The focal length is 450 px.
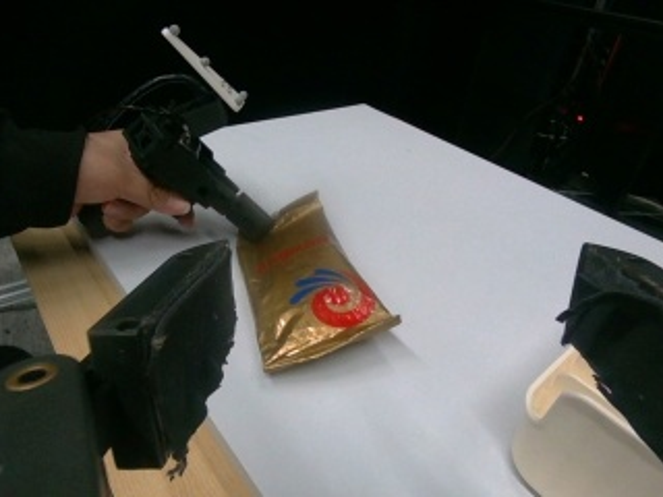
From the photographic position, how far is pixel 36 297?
366mm

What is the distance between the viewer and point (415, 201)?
1.685 feet

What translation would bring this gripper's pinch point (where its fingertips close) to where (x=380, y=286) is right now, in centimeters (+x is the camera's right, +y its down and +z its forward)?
(2.7, 2.6, 27.1)

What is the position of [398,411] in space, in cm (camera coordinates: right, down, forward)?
(4.3, 10.3, 28.2)

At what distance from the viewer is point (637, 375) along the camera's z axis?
0.078m

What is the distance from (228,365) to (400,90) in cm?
150.5

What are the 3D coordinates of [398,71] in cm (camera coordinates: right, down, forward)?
(23.9, -62.3, 157.1)

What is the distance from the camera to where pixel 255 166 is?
549 mm

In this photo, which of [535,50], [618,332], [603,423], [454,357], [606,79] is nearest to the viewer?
[618,332]

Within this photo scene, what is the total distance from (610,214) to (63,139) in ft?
6.493

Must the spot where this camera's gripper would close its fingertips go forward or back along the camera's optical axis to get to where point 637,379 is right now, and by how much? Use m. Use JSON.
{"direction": "back", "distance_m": 0.034}

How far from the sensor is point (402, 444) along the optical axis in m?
0.264

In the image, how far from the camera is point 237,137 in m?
0.618

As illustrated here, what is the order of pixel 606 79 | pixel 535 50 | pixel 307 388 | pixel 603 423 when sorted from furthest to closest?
pixel 606 79, pixel 535 50, pixel 307 388, pixel 603 423

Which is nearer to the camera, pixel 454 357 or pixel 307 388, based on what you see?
pixel 307 388

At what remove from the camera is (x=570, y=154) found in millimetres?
1870

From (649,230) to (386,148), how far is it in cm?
163.7

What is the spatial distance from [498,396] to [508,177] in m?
0.380

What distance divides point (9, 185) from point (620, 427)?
1.277 ft

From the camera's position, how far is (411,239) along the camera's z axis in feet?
1.469

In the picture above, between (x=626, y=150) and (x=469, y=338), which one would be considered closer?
(x=469, y=338)

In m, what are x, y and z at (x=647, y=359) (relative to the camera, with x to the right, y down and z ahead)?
(0.055, 0.019, 0.075)

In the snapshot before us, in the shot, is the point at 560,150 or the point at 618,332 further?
the point at 560,150

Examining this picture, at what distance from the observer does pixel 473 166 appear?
0.610 meters

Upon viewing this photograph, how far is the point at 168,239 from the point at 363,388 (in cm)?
22.8

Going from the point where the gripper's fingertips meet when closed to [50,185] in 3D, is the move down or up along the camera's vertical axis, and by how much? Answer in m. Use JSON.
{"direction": "up", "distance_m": 0.052}

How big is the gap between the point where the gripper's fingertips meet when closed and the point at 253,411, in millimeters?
198
